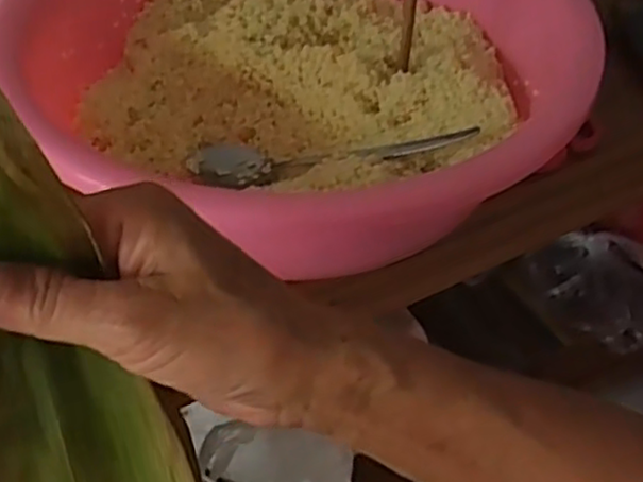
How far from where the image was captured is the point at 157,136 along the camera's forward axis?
1.727 feet

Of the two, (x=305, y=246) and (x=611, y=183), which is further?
(x=611, y=183)

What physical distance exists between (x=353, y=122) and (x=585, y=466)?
294mm

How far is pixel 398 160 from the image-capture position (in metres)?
0.463

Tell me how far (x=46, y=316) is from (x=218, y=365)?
53 mm

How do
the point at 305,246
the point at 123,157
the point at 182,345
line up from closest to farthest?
the point at 182,345, the point at 305,246, the point at 123,157

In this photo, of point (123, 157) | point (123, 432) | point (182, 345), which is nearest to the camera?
point (182, 345)

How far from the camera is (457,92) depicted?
491 mm

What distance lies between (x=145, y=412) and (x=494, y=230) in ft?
1.091

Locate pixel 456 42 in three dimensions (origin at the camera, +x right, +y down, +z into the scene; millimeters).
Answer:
(92, -136, 538)

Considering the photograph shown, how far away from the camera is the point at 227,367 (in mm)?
227

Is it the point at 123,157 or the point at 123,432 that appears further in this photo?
the point at 123,157

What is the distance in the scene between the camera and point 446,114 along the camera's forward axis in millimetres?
486

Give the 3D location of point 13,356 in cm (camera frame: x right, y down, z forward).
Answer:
(-9.6, 3.6, 24.0)

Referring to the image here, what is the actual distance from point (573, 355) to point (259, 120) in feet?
1.732

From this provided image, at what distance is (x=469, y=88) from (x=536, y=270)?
1.642 feet

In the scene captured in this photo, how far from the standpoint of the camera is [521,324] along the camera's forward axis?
926mm

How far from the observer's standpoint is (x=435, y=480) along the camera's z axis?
26.3 centimetres

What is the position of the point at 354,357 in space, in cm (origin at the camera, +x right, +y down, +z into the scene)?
(1.0, 3.5, 23.6)

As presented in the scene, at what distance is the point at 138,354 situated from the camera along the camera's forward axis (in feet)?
0.737

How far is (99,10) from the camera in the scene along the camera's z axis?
537 mm

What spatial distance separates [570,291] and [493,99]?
19.36 inches

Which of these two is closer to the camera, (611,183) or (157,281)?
(157,281)
